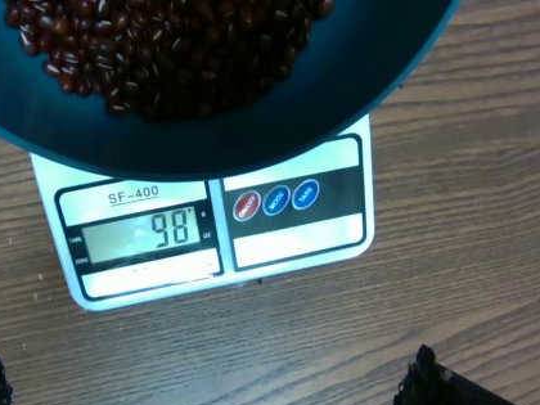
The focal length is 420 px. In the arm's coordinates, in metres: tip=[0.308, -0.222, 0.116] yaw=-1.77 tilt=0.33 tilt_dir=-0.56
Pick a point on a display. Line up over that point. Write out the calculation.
Display: at (143, 234)
Where the gripper would land: (185, 269)
Gap right in the picture ≈ -0.020 m
Gap up in the picture ≈ 0.017 m
Picture right, in the arm's axes = (cos(yaw), sin(yaw)) = (cos(-1.77), sin(-1.77)) = (-0.198, -0.980)
Picture up, in the arm's axes = (-sin(yaw), cos(yaw)) = (0.980, -0.198)
Move = gap right · picture right + gap up · picture up = -0.020 · (-0.198, -0.980) + 0.017 · (0.980, -0.198) = (0.021, 0.016) m
Target = tip + move = (0.308, -0.222) + (0.021, 0.016) = (0.329, -0.206) m
Distance to move = √(0.021² + 0.016²) = 0.026 m
Lined up to begin with (within 0.02 m)? 0.026 ≥ 0.02, so no
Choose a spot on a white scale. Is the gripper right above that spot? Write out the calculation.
White scale: at (296, 238)
Where the gripper would land: (185, 269)
Gap right in the picture ≈ 0.054 m
Gap up in the picture ≈ 0.015 m
Picture right, in the arm's axes = (cos(yaw), sin(yaw)) = (cos(-1.77), sin(-1.77)) = (-0.198, -0.980)
Picture up, in the arm's axes = (-sin(yaw), cos(yaw)) = (0.980, -0.198)
Move = gap right · picture right + gap up · picture up = 0.054 · (-0.198, -0.980) + 0.015 · (0.980, -0.198) = (0.004, -0.056) m
Target = tip + move = (0.308, -0.222) + (0.004, -0.056) = (0.312, -0.278) m
Distance to move = √(0.004² + (-0.056)²) = 0.056 m
Lined up (within 0.02 m)? 0.056 ≥ 0.02, so no
